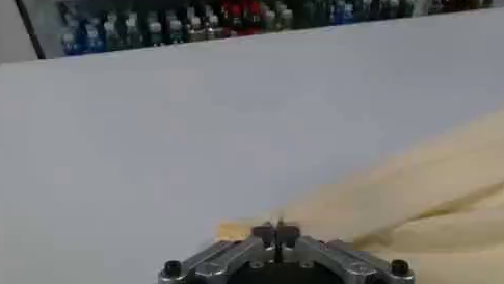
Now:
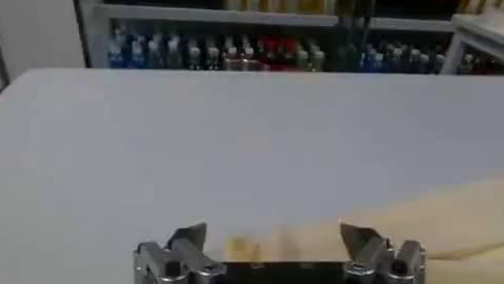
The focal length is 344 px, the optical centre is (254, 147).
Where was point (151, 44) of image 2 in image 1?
[107, 25]
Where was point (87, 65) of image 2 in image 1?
[39, 56]
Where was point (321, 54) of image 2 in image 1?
[289, 12]
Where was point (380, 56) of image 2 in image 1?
[350, 7]
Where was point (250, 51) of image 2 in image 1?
[215, 19]
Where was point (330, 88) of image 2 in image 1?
[306, 47]
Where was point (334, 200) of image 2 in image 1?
[329, 170]
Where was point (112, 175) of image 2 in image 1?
[77, 180]
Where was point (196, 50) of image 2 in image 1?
[157, 25]
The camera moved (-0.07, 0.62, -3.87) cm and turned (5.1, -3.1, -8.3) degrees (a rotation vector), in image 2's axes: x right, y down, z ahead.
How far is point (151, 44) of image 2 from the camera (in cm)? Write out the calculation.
Match in image 1: (107, 25)
Lens distortion: small
Corrected for the turn = (107, 25) rotated by (-5.1, 3.1, 8.3) degrees = (148, 43)
Disparity in x = 148 − 151 = -3 px, too small to triangulate
Depth by eye ≈ 128.2 cm
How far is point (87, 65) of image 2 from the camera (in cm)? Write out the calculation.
Match in image 1: (39, 56)
Lens distortion: small
Corrected for the turn = (39, 56) rotated by (-5.1, 3.1, 8.3) degrees = (81, 63)
Disparity in x = 81 − 87 = -6 px, too small to triangulate
Depth by eye ≈ 119.6 cm
